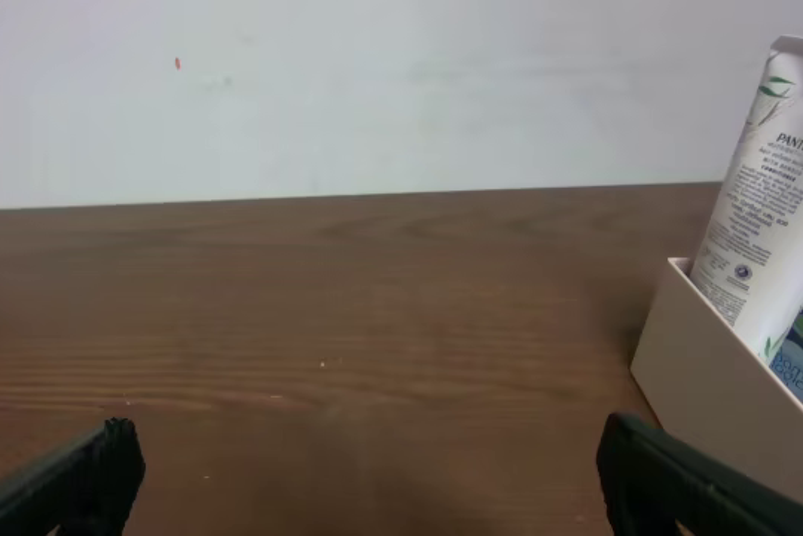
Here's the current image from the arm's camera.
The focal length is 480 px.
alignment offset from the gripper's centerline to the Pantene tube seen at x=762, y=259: 7.6 inches right, then 1.0 inches down
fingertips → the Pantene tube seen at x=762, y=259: 9.4 inches
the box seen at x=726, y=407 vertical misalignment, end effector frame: 3.5 inches down
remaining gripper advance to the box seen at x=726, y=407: 4.2 inches
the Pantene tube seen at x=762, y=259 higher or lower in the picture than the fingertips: higher
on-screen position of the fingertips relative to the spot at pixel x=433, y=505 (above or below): above
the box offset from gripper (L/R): 7.0 inches right
